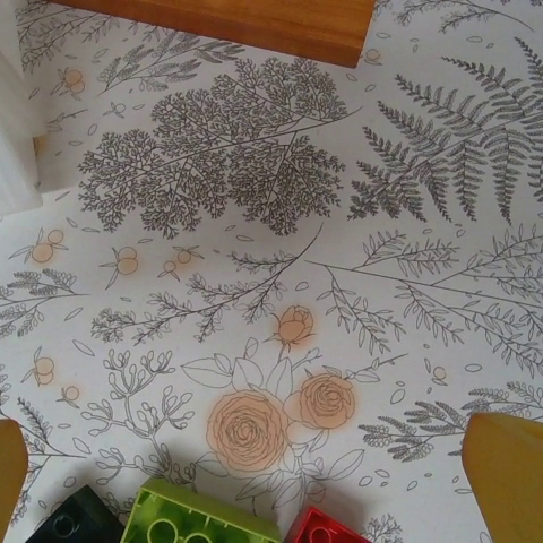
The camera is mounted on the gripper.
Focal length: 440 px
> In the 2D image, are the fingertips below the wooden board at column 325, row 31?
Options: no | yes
yes
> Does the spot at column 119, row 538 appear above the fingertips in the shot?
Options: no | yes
no
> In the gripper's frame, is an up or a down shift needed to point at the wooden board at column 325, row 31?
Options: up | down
up
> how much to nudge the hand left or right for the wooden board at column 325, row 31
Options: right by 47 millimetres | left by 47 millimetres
right by 47 millimetres
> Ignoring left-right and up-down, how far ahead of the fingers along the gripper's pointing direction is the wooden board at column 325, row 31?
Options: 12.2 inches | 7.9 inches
7.9 inches
